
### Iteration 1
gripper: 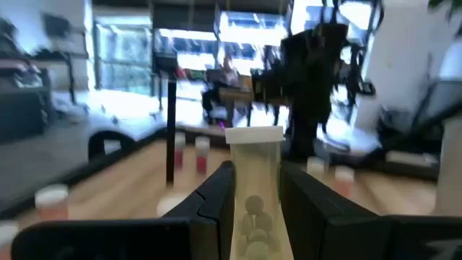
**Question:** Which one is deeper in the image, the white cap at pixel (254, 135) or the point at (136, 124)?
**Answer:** The point at (136, 124)


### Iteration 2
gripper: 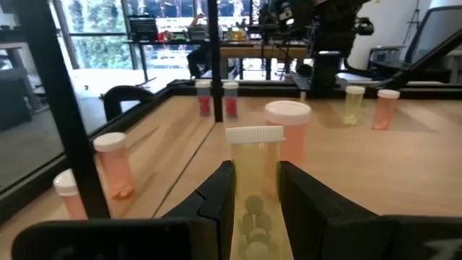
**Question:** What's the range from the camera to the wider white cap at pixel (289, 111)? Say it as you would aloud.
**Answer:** Fourteen centimetres

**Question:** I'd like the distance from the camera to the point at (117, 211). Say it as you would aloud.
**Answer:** Twenty-one centimetres

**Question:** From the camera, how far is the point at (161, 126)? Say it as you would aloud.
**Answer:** Thirty-eight centimetres

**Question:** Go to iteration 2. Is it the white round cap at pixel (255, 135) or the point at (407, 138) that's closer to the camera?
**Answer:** The white round cap at pixel (255, 135)

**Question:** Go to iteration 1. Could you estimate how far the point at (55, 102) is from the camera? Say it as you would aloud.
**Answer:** Two hundred eighty-three centimetres


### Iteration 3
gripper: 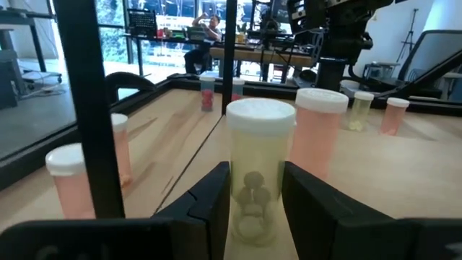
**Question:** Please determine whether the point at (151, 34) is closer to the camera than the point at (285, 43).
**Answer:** Nope

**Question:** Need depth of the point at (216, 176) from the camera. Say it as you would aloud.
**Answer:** Nine centimetres

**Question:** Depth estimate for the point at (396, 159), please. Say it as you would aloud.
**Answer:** Nineteen centimetres


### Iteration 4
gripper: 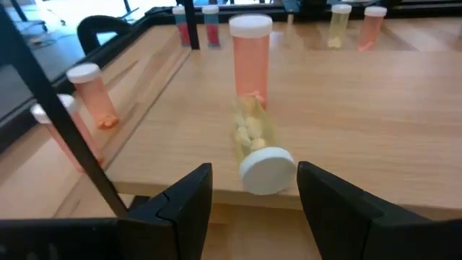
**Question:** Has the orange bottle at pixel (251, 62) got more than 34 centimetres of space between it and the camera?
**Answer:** Nope

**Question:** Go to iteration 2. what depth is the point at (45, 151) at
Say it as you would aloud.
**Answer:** One hundred seventy-six centimetres

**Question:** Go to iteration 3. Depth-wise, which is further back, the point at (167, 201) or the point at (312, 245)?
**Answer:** The point at (167, 201)

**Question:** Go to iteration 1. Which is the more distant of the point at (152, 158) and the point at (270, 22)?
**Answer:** The point at (270, 22)

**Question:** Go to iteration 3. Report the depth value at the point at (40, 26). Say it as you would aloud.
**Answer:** Two hundred eighty-nine centimetres

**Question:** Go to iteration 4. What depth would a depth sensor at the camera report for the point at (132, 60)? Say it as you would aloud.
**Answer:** Thirty-seven centimetres

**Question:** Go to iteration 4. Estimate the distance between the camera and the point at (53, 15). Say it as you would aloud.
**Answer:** Two hundred ninety centimetres

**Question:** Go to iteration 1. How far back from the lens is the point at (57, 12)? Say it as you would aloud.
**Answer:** Two hundred seventy-five centimetres

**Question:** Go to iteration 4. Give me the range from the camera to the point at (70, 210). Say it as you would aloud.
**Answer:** Seventeen centimetres

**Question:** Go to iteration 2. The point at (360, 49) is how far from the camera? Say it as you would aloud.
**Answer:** Three hundred twenty-six centimetres

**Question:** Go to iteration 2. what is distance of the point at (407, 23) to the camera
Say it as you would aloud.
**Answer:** Three hundred eleven centimetres

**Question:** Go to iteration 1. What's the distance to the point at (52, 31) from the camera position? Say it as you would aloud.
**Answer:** Two hundred seventy-one centimetres

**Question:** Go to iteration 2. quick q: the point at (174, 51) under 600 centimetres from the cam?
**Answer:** Yep

